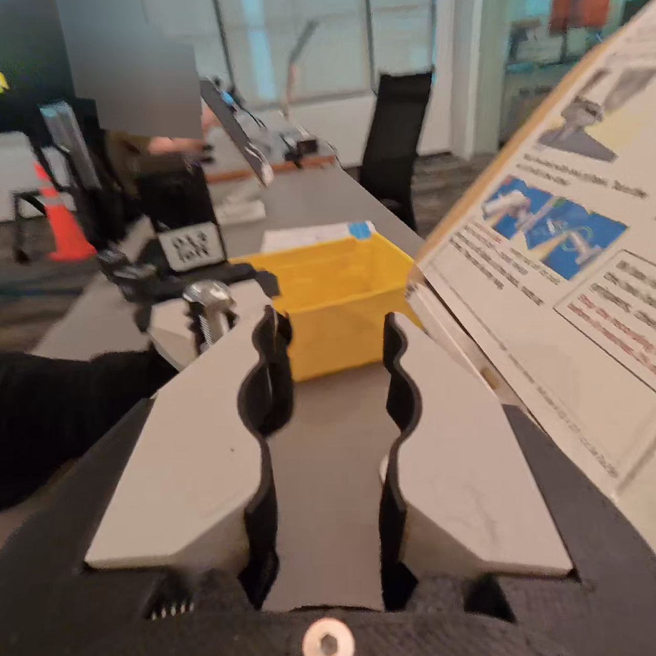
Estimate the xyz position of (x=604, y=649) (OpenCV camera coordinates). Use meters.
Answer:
(0.035, 0.040, 0.050)

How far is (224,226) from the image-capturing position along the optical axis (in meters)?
1.277

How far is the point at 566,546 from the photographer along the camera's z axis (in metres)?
0.063

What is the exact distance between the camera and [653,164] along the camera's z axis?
0.709 ft

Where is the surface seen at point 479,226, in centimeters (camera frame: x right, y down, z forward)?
(11.0, -7.2, 31.2)

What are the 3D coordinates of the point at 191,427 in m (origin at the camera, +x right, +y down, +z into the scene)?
(-0.028, 0.020, 0.085)

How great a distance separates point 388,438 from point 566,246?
0.259 metres

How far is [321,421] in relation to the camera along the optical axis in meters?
0.461

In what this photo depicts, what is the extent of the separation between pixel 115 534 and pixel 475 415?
7.0 centimetres

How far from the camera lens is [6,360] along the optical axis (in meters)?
0.428

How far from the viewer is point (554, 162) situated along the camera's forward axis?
0.280 metres

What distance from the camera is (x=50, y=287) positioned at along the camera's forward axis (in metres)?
3.042

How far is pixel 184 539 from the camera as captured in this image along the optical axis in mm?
63

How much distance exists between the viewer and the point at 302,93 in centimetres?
487.9

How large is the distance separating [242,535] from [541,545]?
0.047m
